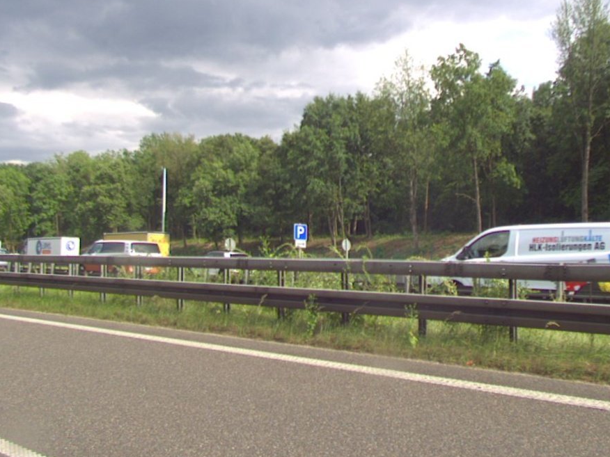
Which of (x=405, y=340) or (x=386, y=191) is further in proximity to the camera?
(x=386, y=191)

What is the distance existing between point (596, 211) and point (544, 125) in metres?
10.3

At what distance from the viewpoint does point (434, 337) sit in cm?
922

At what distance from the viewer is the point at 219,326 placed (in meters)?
10.9

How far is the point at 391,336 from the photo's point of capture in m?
8.89

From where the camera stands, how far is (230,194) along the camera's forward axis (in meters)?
75.0

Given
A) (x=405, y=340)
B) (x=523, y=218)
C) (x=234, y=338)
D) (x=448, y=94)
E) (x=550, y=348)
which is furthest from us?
(x=523, y=218)

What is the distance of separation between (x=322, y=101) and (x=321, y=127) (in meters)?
3.13

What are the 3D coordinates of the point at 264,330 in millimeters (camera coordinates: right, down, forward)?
(-582, 1468, 10267)

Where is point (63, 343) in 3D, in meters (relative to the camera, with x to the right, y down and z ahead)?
(-3.48, 1.62, 10.09)

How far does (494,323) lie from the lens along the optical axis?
8.06 metres

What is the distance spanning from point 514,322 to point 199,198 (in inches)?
2693

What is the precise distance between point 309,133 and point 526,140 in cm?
2225

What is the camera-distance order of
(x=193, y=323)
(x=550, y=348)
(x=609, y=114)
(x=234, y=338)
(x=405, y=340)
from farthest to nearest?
1. (x=609, y=114)
2. (x=193, y=323)
3. (x=234, y=338)
4. (x=405, y=340)
5. (x=550, y=348)

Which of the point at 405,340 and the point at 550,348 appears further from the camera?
the point at 405,340

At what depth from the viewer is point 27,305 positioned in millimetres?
15401

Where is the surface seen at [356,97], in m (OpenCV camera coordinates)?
(5.38, -13.29, 72.32)

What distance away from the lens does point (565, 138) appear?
55929 millimetres

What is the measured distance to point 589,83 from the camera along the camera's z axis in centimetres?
5558

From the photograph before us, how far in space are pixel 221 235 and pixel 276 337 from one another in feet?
217

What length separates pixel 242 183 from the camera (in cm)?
7487

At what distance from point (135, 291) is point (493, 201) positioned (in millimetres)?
49905

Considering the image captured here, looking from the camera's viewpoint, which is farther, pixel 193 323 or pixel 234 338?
pixel 193 323
